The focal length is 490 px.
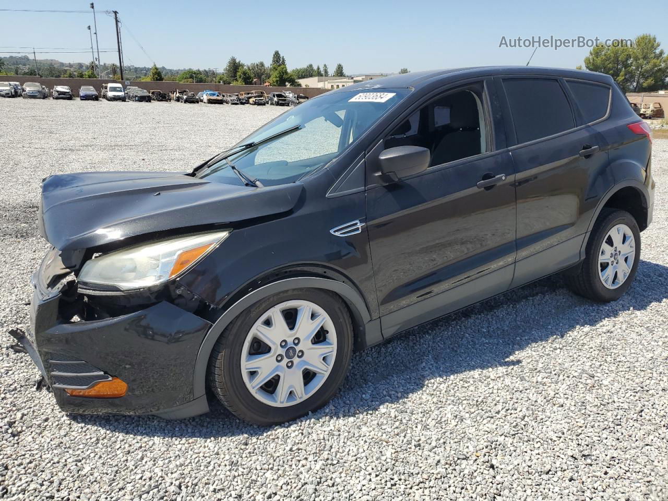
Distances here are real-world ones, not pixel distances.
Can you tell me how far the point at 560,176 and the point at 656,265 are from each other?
227 centimetres

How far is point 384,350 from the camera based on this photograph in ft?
11.3

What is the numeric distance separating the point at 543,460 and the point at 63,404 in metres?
2.35

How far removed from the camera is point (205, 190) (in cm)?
281

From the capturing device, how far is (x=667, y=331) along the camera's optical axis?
364 cm

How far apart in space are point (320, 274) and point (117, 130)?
61.2ft

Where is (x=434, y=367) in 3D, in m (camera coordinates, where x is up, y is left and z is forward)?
(-0.76, -0.65, 3.20)

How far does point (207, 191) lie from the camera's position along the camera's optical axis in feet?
9.09

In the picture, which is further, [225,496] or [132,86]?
[132,86]

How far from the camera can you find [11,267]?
4938mm

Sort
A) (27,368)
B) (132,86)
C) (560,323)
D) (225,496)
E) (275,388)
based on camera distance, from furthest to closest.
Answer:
(132,86) > (560,323) > (27,368) > (275,388) > (225,496)

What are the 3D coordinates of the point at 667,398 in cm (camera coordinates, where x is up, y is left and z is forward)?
(-86, -193, 285)

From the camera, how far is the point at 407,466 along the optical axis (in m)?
2.36

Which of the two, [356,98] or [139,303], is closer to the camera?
[139,303]

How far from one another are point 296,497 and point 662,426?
6.46ft

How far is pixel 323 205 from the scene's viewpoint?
262 centimetres

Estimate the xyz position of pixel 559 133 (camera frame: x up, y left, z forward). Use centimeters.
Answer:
(86, -166, 363)

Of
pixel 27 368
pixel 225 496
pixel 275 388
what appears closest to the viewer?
pixel 225 496

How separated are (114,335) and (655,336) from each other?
359 cm

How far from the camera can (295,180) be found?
2.76m

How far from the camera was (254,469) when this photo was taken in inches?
92.3

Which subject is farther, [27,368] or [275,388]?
[27,368]

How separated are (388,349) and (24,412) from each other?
7.31ft
